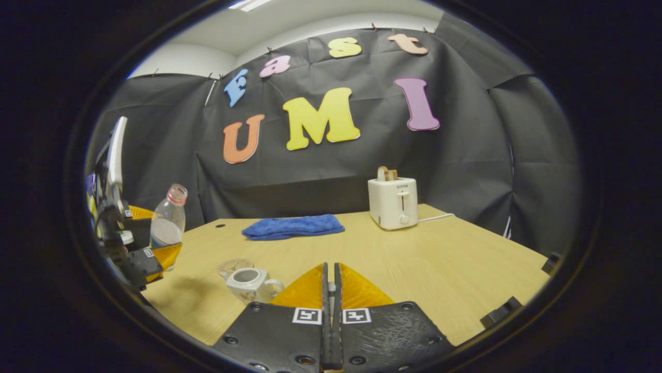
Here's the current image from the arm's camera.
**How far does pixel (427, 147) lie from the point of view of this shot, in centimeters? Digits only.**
60.1

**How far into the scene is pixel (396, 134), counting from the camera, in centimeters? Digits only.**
62.7

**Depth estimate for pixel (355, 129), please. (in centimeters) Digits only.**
68.8

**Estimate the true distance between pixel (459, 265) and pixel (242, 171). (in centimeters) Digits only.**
100.9

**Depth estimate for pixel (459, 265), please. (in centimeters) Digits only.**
21.6

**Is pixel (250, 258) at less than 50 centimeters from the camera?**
Yes

